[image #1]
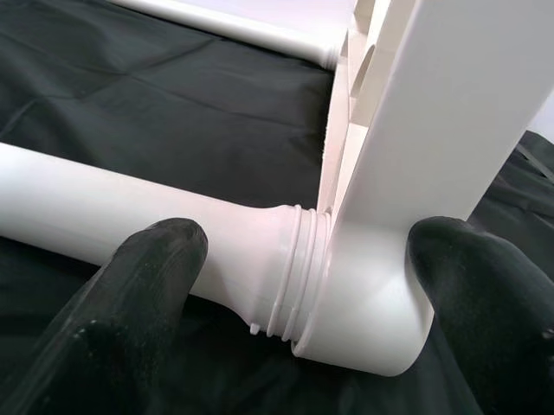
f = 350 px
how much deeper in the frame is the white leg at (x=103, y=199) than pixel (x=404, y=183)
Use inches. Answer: approximately 1in
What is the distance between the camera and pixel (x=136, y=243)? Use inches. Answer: approximately 3in
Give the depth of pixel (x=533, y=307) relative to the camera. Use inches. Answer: approximately 2in
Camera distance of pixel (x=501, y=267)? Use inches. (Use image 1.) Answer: approximately 3in
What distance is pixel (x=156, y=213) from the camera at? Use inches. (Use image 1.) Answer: approximately 5in
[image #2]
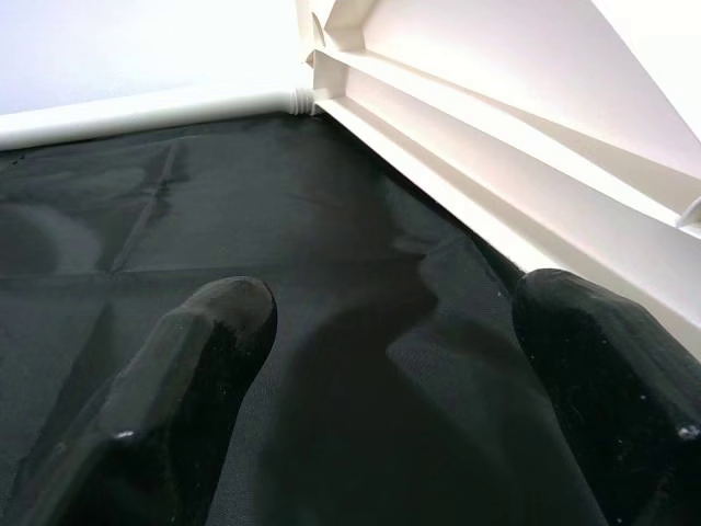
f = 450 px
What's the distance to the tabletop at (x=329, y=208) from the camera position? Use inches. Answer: approximately 14in
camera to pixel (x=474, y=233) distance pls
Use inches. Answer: approximately 12in
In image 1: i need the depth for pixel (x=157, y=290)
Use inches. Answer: approximately 3in
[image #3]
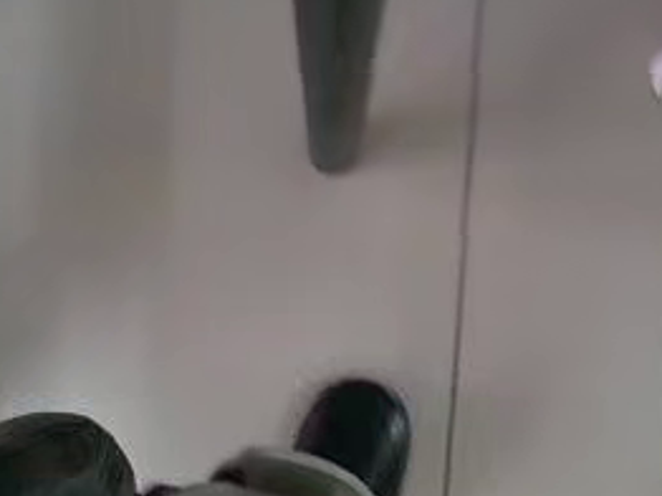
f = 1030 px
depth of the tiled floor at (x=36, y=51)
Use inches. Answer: approximately 25in
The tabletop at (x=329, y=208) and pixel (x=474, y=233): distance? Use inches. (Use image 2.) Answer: approximately 4in
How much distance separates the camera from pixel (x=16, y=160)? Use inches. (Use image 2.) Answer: approximately 18in
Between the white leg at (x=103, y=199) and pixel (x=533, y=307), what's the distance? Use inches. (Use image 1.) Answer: approximately 5in
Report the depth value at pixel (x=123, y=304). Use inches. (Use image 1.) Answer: approximately 2in
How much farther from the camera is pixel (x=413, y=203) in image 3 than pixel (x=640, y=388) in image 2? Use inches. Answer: 22in
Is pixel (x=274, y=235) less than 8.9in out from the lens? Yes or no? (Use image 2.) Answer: no
